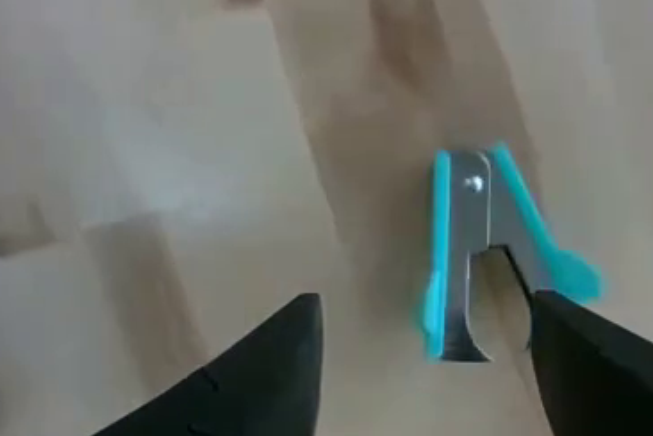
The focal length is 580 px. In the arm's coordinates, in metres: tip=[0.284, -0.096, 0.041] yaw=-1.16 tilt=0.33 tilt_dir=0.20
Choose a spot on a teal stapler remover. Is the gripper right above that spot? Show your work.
Teal stapler remover: at (459, 229)
Spot straight below the gripper: (408, 282)
Offset right in the picture ≈ 0.013 m
Offset up in the picture ≈ 0.015 m
Picture right, in the arm's axes = (cos(yaw), sin(yaw)) = (cos(-1.16), sin(-1.16)) = (0.399, -0.917)
Picture up, in the arm's axes = (-sin(yaw), cos(yaw)) = (0.917, 0.399)
Move = offset right × picture right + offset up × picture up = 0.013 × (0.399, -0.917) + 0.015 × (0.917, 0.399) = (0.019, -0.006) m
New position = tip + move = (0.284, -0.096) + (0.019, -0.006) = (0.303, -0.102) m
Distance to move = √(0.019² + (-0.006)²) = 0.01992 m
Lined up (within 0.02 m)? 0.01992 < 0.02, so yes
